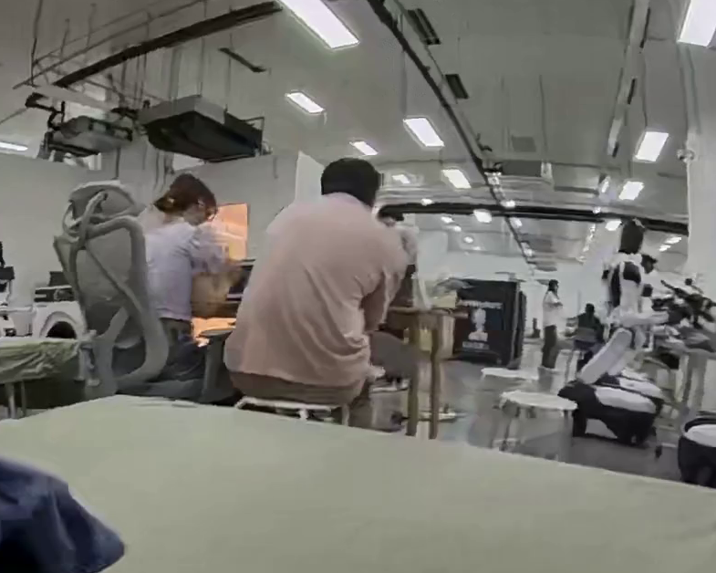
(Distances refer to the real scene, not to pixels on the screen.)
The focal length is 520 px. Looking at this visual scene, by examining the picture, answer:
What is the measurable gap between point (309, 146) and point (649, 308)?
19.741ft

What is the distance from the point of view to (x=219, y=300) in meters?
1.95

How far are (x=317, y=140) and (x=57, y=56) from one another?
13.068 ft

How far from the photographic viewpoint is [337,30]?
4.66 meters

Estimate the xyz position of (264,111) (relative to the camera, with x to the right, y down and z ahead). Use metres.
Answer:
(-1.283, -2.685, 7.653)

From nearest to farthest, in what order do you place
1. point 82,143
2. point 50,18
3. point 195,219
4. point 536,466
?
point 536,466, point 195,219, point 50,18, point 82,143

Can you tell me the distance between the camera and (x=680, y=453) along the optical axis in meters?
2.53

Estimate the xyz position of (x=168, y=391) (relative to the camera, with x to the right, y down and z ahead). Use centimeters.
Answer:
(-66.8, 35.5, 172.2)

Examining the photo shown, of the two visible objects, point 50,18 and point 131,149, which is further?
point 131,149

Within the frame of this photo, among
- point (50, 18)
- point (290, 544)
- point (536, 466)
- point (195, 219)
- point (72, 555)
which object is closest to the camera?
point (72, 555)

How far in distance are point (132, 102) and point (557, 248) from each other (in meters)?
6.69

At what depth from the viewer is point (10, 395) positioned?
1.79 m

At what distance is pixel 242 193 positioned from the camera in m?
7.40

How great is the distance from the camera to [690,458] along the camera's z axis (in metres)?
2.43

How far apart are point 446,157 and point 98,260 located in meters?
7.47

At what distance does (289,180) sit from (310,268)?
19.821 feet

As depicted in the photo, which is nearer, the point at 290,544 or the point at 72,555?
the point at 72,555

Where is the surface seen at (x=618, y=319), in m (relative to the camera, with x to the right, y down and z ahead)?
(1.816, 0.125, 3.407)

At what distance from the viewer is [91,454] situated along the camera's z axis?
2.395 ft

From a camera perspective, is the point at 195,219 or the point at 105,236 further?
the point at 195,219

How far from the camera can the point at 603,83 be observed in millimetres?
6814

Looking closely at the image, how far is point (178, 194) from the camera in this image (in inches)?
79.03

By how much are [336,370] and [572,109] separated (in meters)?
7.55
